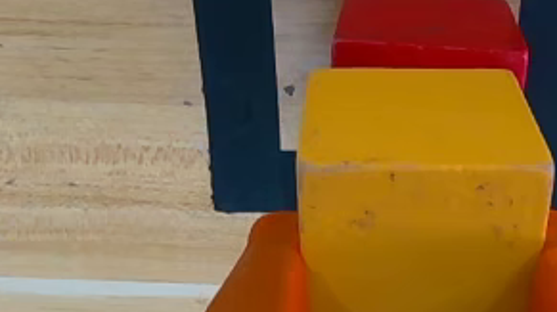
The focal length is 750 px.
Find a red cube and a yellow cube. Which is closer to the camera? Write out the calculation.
Red cube: at (385, 27), depth ~ 16.3 cm
Yellow cube: at (423, 161), depth ~ 12.0 cm
Depths: 12.0 < 16.3
Closer to the camera: yellow cube
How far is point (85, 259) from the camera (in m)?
0.230
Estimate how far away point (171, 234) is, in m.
0.224
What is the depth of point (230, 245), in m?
0.225
